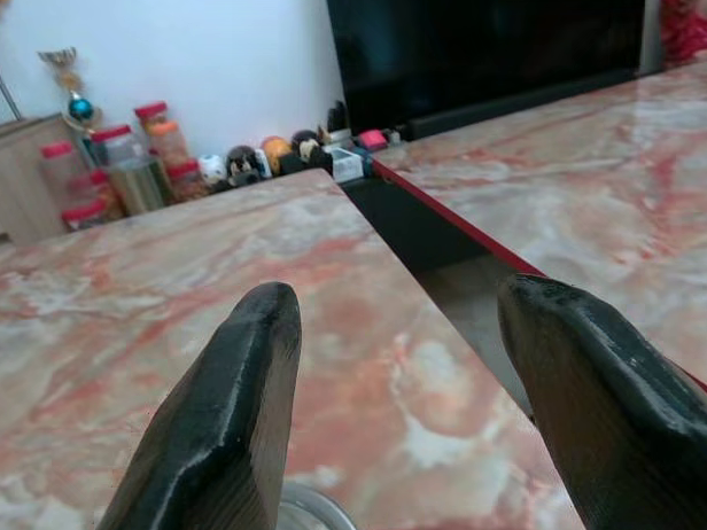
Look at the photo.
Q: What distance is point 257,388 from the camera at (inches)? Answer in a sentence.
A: Looking through the camera, point 257,388 is about 2.5 inches away.
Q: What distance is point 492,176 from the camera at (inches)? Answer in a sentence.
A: Looking through the camera, point 492,176 is about 26.2 inches away.
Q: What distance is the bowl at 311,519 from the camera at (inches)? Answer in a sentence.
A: Looking through the camera, the bowl at 311,519 is about 8.8 inches away.
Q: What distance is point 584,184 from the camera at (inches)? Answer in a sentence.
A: Looking through the camera, point 584,184 is about 22.6 inches away.
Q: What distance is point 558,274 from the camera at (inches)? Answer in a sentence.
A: Looking through the camera, point 558,274 is about 16.3 inches away.
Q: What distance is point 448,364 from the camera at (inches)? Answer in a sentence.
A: Looking through the camera, point 448,364 is about 13.6 inches away.
